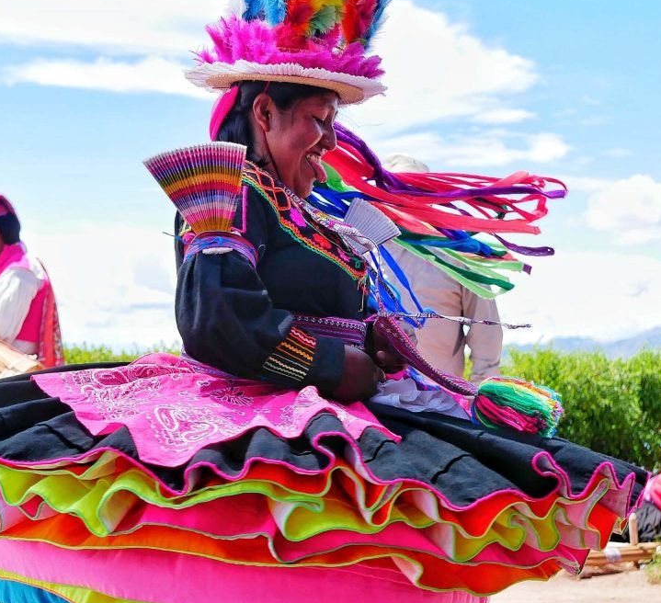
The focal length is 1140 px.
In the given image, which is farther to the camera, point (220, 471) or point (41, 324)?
point (41, 324)

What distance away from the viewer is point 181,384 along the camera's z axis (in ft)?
8.16

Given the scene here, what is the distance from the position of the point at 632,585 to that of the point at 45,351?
176 inches

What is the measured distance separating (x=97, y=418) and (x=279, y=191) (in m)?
0.72

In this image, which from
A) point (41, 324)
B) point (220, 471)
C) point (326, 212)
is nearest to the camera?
point (220, 471)

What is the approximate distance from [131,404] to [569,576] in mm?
6642

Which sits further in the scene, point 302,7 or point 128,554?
point 302,7

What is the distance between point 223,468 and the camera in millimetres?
2044

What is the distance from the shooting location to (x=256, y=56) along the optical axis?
2725 mm

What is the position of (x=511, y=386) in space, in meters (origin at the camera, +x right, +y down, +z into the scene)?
(0.41, 0.19, 2.59)

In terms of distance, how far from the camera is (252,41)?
273cm

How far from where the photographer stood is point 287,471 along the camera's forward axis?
2.05 meters

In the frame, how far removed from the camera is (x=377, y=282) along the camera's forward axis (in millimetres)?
3078

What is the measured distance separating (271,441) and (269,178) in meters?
0.78

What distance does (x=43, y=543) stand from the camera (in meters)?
2.24

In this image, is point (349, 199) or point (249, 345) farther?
point (349, 199)

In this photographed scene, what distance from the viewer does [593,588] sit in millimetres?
7941

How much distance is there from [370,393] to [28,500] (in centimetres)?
79

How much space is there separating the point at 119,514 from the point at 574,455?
2.94 feet

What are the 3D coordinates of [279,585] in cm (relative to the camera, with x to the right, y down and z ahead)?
(-10, 54, 215)

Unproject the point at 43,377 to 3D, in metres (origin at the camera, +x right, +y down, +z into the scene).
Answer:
(-0.65, 0.17, 2.57)

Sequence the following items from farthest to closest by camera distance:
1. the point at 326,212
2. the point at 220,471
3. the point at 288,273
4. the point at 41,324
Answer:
1. the point at 41,324
2. the point at 326,212
3. the point at 288,273
4. the point at 220,471

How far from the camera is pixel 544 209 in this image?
11.2 ft
